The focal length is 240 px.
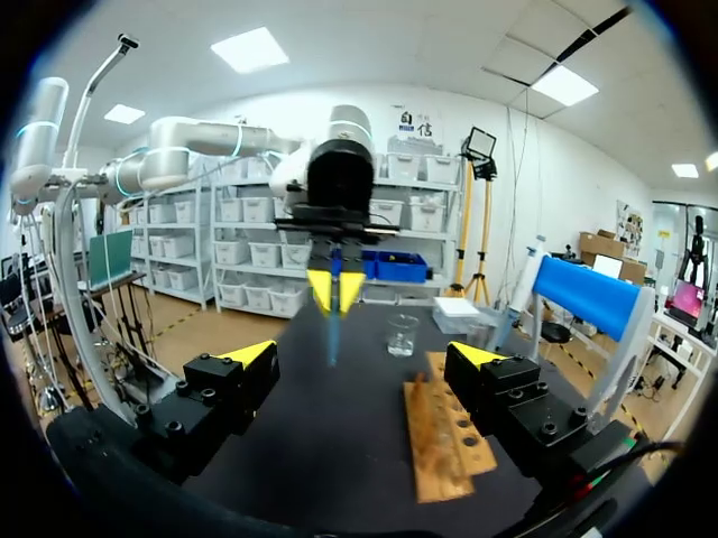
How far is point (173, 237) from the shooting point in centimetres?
217.7

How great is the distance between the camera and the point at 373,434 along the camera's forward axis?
285 mm

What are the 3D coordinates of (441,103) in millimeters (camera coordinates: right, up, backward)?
(873, 1797, -2123)

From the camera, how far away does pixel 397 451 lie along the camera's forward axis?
25.1cm

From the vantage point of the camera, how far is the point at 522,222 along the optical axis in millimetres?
2310

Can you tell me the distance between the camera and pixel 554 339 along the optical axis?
48.09 inches

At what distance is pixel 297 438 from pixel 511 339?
0.597 metres

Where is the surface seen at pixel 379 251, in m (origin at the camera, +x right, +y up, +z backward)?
(0.164, 0.120, -2.463)

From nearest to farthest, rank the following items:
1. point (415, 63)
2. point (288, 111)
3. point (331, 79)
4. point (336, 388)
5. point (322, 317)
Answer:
1. point (336, 388)
2. point (322, 317)
3. point (415, 63)
4. point (331, 79)
5. point (288, 111)

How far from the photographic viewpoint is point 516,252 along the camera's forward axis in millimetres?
2378

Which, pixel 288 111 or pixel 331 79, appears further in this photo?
pixel 288 111

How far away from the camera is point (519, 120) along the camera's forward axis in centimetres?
205.3

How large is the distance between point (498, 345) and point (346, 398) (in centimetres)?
30.6

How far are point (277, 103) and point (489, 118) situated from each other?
8.282ft

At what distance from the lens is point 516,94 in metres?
1.718

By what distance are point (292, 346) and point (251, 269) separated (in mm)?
1827

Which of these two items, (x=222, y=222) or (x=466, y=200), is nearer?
(x=466, y=200)

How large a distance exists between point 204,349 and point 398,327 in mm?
1829

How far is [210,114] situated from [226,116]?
1.110 ft

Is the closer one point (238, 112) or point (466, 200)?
point (466, 200)

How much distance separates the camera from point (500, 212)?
7.560 ft

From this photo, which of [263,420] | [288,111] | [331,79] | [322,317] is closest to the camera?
[263,420]

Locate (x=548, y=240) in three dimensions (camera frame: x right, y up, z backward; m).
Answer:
(2.315, 0.285, -2.308)
